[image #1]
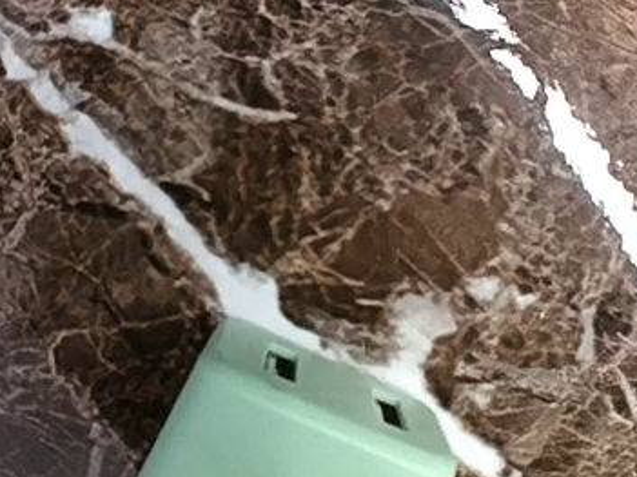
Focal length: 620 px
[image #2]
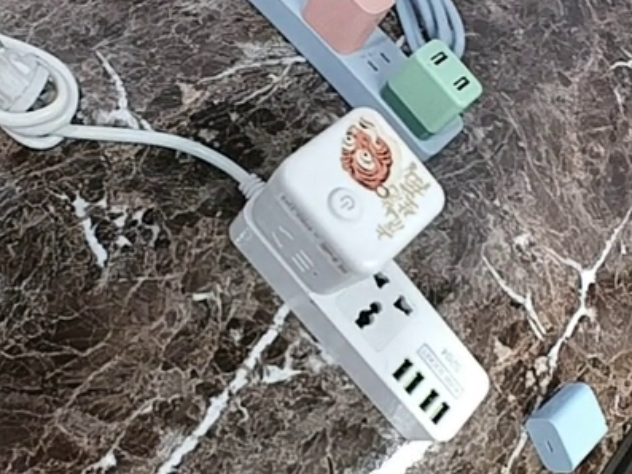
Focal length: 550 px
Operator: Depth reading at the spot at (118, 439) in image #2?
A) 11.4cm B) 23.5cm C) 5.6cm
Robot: B
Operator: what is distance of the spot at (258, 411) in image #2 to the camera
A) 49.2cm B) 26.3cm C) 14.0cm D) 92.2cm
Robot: B
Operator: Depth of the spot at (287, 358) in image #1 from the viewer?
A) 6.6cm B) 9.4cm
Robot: B
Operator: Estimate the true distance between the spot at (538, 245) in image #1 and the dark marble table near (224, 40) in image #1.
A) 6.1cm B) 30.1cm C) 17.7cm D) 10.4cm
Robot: A
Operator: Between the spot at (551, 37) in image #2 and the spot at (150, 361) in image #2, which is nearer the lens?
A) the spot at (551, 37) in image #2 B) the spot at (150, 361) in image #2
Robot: B
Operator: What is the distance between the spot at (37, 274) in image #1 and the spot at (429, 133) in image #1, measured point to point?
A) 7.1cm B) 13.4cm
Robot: A
